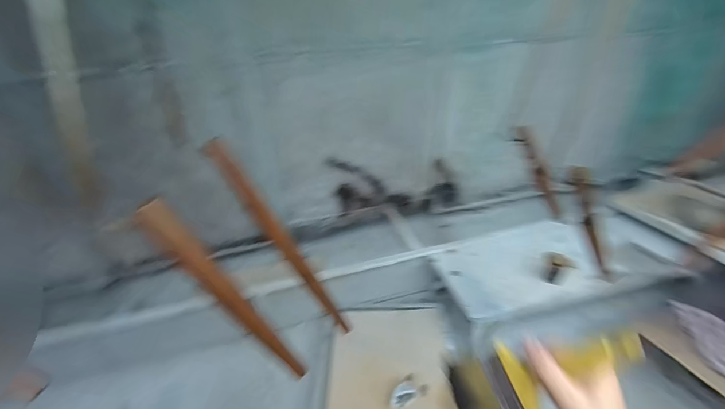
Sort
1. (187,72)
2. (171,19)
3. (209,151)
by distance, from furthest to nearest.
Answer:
(187,72)
(171,19)
(209,151)

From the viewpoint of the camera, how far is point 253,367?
1686mm

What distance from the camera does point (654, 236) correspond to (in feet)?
6.110

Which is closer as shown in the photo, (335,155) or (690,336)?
(690,336)

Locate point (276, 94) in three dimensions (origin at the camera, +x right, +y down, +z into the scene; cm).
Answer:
(-48.6, -62.3, 184.1)

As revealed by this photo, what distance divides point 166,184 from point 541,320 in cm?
208.0

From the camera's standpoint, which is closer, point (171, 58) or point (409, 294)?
point (171, 58)

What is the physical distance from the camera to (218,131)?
5.695ft

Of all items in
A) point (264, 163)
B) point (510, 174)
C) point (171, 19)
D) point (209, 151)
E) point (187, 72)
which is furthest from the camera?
point (510, 174)

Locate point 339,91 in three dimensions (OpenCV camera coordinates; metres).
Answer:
(-0.141, -0.688, 1.971)

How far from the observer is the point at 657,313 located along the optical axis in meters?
1.584

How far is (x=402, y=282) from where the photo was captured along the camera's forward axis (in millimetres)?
1959

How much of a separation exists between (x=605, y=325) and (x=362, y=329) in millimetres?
1220

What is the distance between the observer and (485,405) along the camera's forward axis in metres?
0.440

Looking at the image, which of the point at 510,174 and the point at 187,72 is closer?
the point at 187,72

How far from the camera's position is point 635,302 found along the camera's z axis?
5.389 ft

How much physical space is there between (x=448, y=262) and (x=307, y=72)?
4.489ft

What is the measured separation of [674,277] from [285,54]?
2.435 metres

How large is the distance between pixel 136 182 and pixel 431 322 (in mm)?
1565

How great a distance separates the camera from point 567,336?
1657 millimetres

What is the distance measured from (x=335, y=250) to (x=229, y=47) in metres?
1.426

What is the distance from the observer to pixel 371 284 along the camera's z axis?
1.929 metres

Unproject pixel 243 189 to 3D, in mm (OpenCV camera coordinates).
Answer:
(-210, -26, 572)
